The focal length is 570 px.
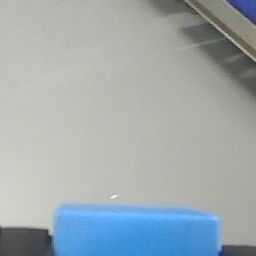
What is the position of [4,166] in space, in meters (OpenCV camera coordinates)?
(-0.286, 0.090, 1.312)

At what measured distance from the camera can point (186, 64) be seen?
5.546 feet

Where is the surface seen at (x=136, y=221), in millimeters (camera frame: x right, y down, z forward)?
(2, 20, 123)

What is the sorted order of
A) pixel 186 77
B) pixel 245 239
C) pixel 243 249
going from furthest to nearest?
1. pixel 186 77
2. pixel 245 239
3. pixel 243 249

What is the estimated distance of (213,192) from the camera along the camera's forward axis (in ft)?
4.497

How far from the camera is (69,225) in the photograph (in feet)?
0.405

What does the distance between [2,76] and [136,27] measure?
468 mm

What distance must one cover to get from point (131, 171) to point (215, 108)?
1.147 feet

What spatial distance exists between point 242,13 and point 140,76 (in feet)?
1.054

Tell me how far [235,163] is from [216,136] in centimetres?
9.7

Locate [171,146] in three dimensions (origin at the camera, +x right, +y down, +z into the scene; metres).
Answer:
(0.111, 0.047, 1.449)

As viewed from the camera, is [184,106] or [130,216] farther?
[184,106]

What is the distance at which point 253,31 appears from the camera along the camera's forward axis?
1.522m

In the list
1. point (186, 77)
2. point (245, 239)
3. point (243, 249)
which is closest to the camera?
point (243, 249)

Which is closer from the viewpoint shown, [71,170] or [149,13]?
[71,170]

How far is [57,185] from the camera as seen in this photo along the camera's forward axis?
51.36 inches

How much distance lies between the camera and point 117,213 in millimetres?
125

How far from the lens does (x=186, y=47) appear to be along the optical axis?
1.745m

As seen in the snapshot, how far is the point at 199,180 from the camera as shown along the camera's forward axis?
4.557 feet

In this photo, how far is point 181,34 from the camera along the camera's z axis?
178.3 cm

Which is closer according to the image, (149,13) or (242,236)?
(242,236)

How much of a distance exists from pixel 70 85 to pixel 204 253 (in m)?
1.432

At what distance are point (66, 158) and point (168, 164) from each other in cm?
25.2
